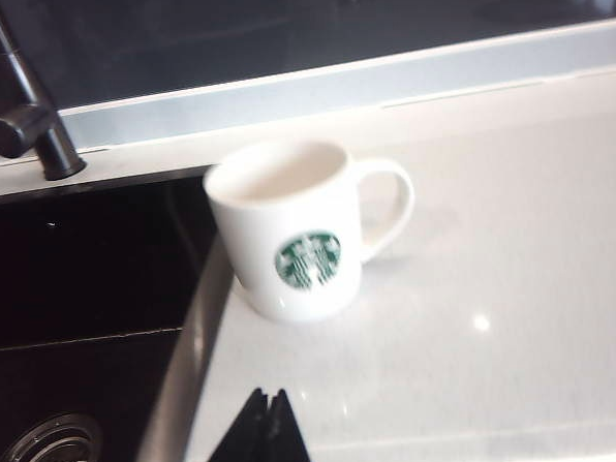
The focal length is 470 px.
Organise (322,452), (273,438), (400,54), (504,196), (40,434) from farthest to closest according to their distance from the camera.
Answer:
(400,54) → (40,434) → (504,196) → (322,452) → (273,438)

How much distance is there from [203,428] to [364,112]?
42.3 cm

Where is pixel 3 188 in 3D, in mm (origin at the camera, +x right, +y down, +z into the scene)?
(-358, -50, 561)

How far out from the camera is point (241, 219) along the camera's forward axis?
0.799 feet

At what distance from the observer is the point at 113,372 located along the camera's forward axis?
542 millimetres

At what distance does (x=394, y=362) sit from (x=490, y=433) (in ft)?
0.19

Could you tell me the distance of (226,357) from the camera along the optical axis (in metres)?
0.27

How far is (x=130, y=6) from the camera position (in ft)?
1.77

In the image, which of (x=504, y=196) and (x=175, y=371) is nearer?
(x=175, y=371)

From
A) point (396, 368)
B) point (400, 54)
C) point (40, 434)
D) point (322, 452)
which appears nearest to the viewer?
point (322, 452)

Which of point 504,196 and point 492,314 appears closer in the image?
point 492,314

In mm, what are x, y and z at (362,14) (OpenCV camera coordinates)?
(63, -250, 543)

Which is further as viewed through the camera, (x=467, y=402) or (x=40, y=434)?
(x=40, y=434)

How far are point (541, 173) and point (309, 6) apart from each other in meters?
0.32

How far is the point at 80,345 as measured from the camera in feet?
1.94

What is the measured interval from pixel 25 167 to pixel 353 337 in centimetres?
53.9

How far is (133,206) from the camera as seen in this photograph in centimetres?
50.3

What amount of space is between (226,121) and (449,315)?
0.42 m

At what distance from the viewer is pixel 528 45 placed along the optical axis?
54.7 centimetres

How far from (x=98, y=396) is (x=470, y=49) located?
574 millimetres

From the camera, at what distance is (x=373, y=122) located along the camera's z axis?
1.748 feet

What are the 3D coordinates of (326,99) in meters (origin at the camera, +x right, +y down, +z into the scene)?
(0.022, -0.162, 0.579)

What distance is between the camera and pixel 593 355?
0.23 metres
